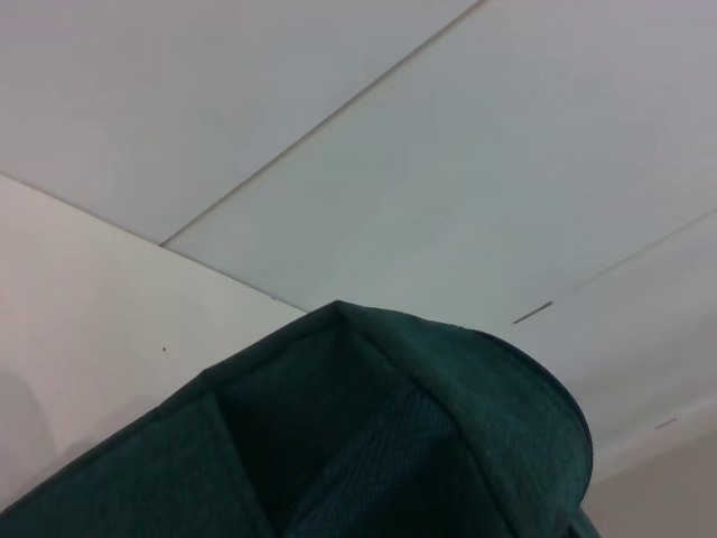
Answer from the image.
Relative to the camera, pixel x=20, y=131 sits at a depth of 338 mm.
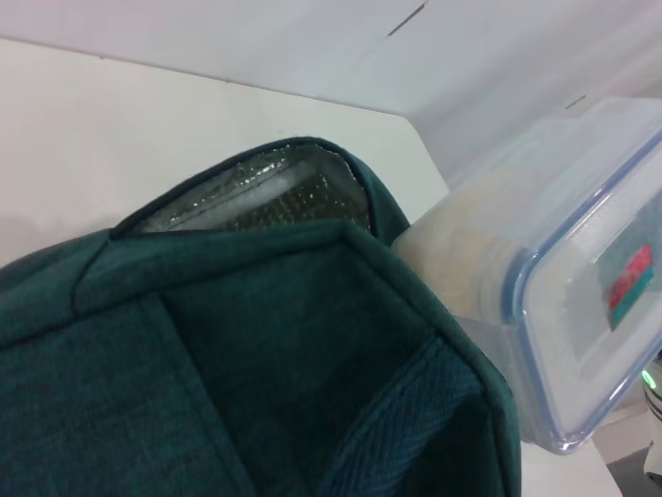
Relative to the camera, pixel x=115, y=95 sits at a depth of 445 mm.
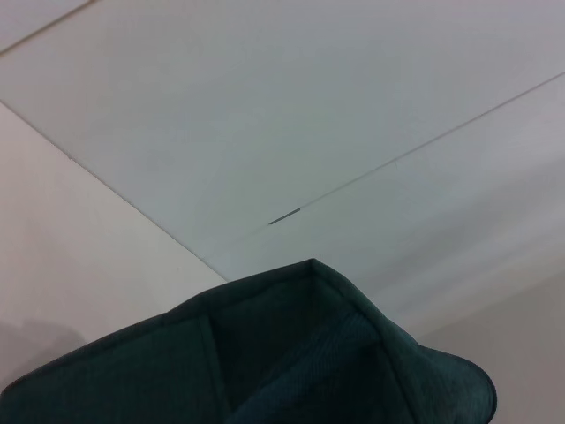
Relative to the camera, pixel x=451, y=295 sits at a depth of 1289 mm.
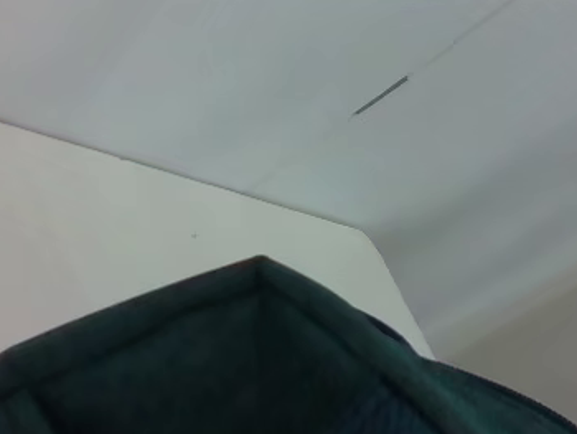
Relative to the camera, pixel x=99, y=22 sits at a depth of 473 mm.
